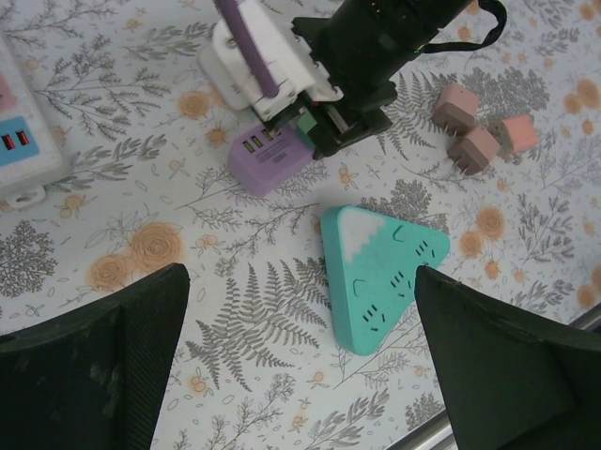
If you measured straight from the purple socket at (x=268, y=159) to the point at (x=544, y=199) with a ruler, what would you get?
14.4 in

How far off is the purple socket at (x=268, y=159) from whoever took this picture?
12.6 in

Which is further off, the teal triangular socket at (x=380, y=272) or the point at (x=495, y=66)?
the point at (x=495, y=66)

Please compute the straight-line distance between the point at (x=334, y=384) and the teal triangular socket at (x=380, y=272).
4.5 in

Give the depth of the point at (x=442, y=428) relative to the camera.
14.4 in

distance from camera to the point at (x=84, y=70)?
13.1 in

